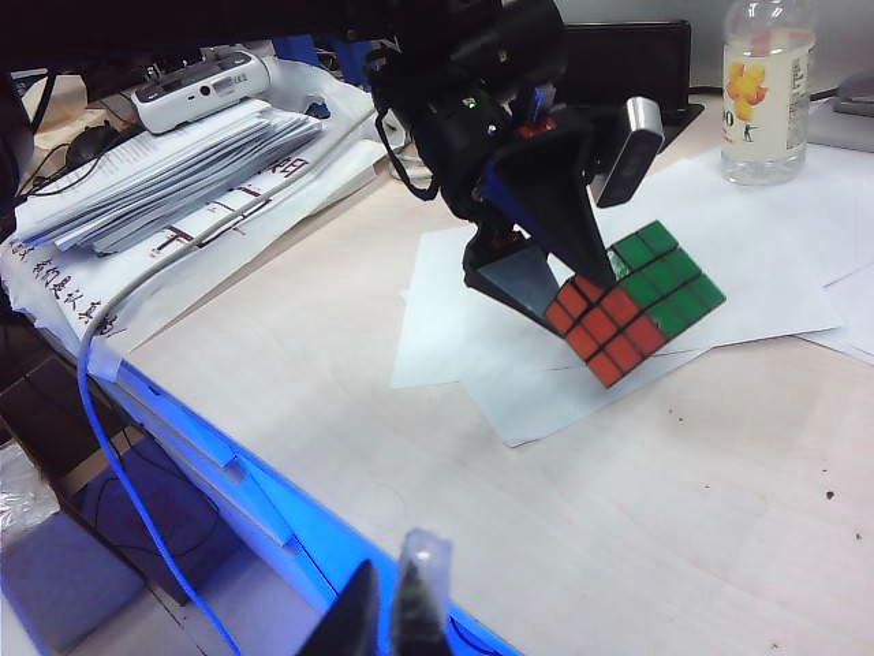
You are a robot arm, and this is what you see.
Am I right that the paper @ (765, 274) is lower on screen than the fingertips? No.
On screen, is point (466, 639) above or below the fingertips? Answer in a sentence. In the image, point (466, 639) is below the fingertips.
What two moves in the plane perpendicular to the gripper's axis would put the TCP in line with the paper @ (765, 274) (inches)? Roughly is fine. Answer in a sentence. In the gripper's own frame, pointing the fingers straight at the paper @ (765, 274) calls for a shift of 9 in right and 5 in down.
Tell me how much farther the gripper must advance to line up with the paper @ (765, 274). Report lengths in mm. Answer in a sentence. The approach-axis offset between the TCP and the paper @ (765, 274) is 340 mm.
